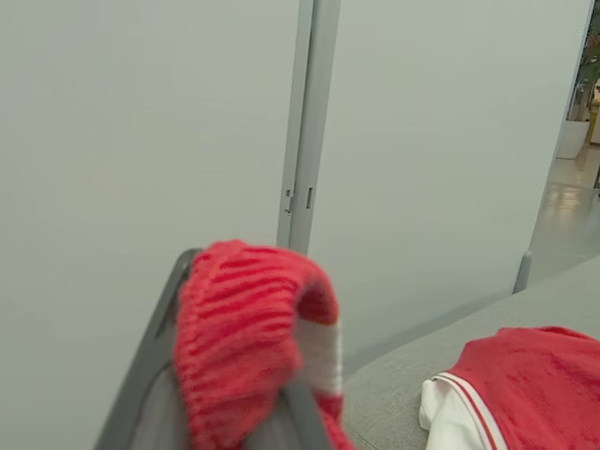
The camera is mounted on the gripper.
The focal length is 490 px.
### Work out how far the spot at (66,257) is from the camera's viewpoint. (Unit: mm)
Maybe 509 mm.

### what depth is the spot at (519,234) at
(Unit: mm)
Maybe 1455 mm.

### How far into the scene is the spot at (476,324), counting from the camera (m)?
The camera is 0.734 m from the spot at (476,324).

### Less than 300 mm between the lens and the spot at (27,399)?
nope

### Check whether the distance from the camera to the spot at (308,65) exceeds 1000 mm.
nope

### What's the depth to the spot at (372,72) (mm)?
It's roughly 824 mm from the lens.

